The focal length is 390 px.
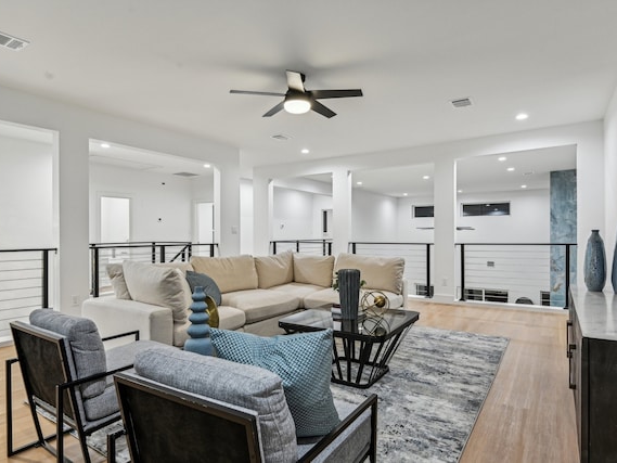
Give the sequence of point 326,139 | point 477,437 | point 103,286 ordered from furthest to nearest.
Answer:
point 103,286 > point 326,139 > point 477,437

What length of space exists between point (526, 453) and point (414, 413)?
62 cm

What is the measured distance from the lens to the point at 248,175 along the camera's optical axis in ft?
28.3

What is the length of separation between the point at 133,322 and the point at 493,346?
10.6ft

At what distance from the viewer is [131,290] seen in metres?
3.21

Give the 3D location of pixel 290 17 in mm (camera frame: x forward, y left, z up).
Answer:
(2631, 124, 1453)

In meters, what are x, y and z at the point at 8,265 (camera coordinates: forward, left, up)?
(5.17, 3.97, -0.44)

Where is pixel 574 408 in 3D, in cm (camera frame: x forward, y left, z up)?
(241, -167, -111)

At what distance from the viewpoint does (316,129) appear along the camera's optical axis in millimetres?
5491

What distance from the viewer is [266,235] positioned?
811 centimetres

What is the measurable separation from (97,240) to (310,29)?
6.65 metres

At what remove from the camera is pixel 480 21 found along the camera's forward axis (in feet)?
8.71

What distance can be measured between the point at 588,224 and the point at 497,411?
3.68 metres

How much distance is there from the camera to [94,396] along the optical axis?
172cm

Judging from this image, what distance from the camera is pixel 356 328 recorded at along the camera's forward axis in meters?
2.86

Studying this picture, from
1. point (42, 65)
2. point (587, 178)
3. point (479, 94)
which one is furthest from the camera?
point (587, 178)

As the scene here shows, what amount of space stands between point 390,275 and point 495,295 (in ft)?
29.3

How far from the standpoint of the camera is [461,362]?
3286mm

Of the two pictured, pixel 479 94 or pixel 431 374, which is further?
pixel 479 94

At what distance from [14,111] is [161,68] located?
1.73 meters

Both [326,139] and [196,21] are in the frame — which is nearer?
[196,21]

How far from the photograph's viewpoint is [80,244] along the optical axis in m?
4.43

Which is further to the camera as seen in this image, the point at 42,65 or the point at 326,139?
the point at 326,139
